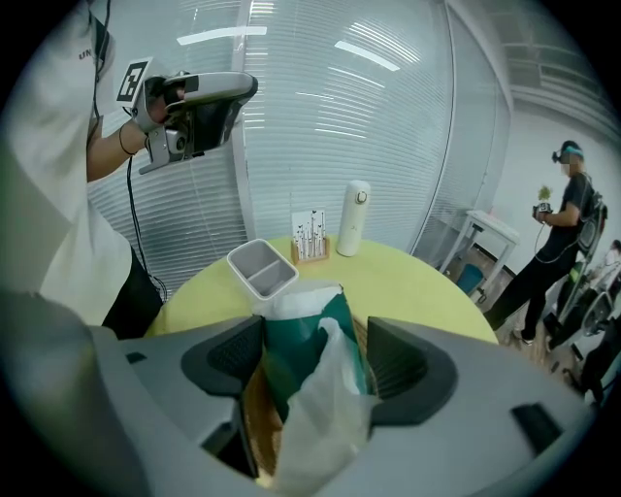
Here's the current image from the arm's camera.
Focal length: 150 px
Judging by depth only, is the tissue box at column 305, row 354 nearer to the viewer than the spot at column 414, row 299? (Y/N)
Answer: Y
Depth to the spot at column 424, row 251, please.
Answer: About 115.8 centimetres.
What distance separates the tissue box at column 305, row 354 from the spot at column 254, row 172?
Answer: My estimate is 52.0 centimetres.
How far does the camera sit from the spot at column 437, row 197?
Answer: The depth is 78.5 centimetres.
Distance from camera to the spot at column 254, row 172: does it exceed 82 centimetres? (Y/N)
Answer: N
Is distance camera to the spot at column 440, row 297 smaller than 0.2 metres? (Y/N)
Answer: N
